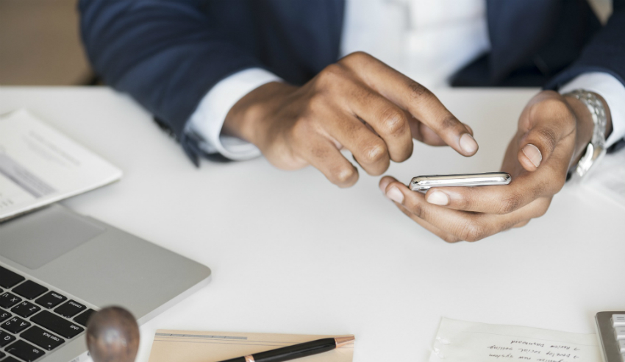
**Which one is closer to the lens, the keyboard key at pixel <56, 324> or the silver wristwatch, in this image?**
keyboard key

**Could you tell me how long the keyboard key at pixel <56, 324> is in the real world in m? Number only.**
0.030

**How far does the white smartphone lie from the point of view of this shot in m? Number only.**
0.506

